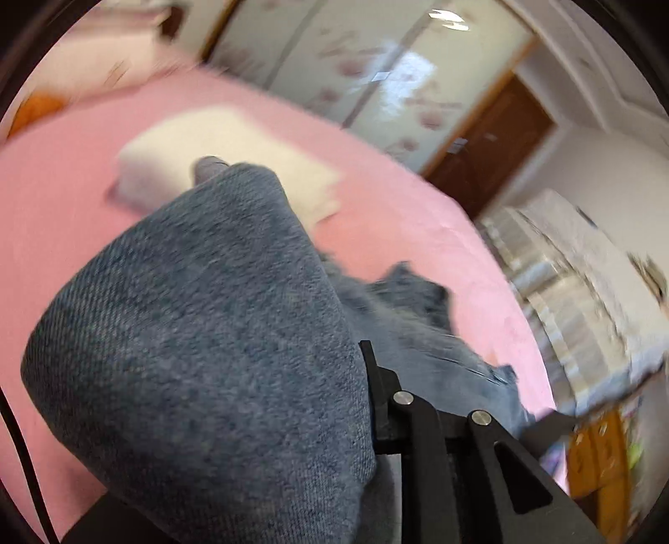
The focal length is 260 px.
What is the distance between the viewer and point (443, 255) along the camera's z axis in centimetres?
58.0

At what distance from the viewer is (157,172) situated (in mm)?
209

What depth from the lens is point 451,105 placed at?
4.683ft

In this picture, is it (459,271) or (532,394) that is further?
(459,271)

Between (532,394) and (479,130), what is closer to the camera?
(532,394)

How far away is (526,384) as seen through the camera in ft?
1.302

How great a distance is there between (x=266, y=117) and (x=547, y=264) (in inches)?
59.28

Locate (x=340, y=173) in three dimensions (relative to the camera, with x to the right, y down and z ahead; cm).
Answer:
(1.8, -26.9, 58.8)

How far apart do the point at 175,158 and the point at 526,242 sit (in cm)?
172.4

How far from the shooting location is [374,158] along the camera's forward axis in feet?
3.124

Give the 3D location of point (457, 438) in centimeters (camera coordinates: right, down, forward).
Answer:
(3.9, 4.9, 6.4)

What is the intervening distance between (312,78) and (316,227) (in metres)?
1.786

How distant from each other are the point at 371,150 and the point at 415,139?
87.9 cm

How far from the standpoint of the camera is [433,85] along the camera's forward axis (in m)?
1.350

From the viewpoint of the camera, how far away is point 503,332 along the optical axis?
19.19 inches

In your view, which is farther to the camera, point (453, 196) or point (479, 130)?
point (453, 196)

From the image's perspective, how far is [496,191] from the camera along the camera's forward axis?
7.734ft

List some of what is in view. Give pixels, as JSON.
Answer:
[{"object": "jacket", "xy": [200, 334]}]
